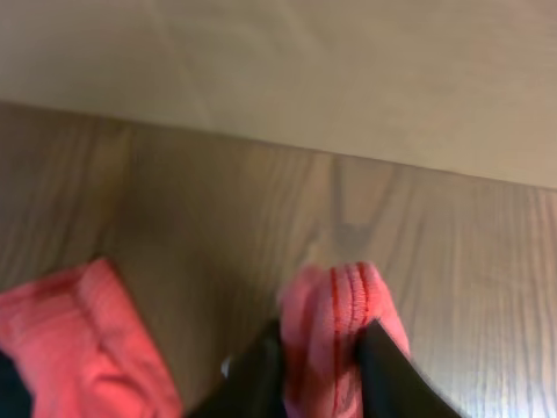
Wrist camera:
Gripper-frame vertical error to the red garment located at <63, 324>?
Down 13.2 cm.

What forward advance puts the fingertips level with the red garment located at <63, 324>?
15.3 cm.

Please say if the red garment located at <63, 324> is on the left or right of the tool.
Left.

